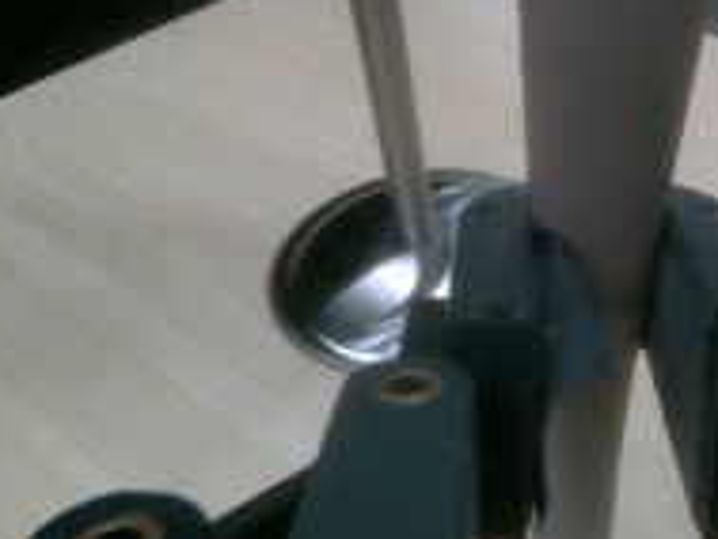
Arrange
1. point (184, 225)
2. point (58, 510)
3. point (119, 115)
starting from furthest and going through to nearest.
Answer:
point (119, 115)
point (184, 225)
point (58, 510)

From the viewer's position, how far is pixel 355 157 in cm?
48.2

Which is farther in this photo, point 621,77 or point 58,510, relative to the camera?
point 58,510

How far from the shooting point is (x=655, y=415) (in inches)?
12.26

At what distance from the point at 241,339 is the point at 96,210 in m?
0.147

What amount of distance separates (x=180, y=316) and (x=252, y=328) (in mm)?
38

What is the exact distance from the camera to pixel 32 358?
40.5cm

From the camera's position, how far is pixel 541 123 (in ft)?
0.232

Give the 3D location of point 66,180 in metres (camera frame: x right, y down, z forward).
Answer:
(-0.165, -0.053, 0.513)

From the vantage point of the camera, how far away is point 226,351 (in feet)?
1.264

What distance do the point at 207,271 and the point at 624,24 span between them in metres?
0.382

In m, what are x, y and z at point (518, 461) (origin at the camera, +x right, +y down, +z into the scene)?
(0.014, 0.016, 0.071)

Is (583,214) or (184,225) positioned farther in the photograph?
(184,225)

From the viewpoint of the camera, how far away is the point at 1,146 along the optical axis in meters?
0.555

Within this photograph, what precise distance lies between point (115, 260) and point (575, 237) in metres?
0.395

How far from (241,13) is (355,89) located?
6.59 inches

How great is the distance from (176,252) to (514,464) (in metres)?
0.388

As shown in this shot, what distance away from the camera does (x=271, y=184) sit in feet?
1.564

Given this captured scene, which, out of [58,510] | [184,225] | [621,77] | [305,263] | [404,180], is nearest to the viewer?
[621,77]

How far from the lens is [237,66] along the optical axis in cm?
59.2

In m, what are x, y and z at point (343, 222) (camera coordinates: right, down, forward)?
(-0.006, -0.025, 0.426)

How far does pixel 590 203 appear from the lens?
0.073 metres
